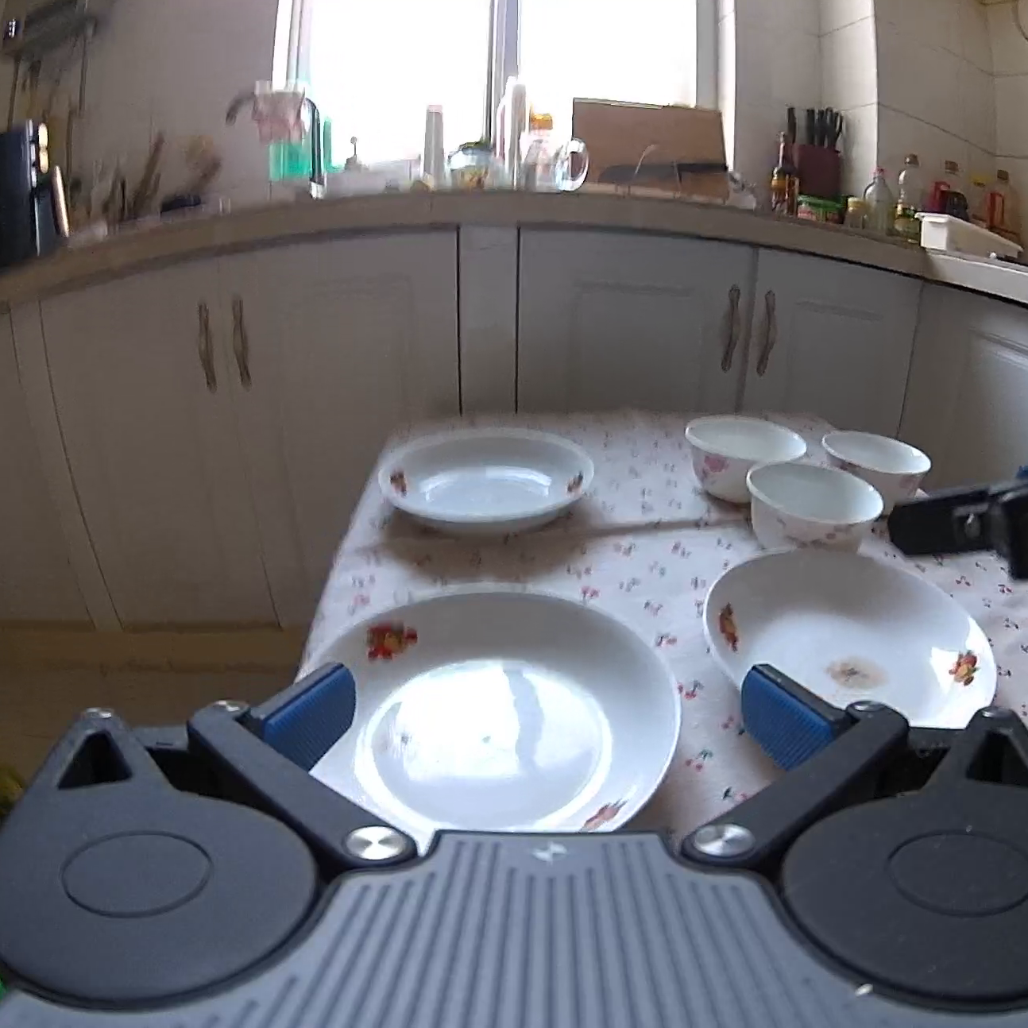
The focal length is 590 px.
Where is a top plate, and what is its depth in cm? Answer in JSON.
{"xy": [461, 481], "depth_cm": 53.9}
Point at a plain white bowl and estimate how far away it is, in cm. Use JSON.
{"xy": [898, 481], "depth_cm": 45.2}
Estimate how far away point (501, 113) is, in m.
1.071
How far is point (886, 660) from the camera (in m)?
0.313
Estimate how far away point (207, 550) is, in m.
0.946
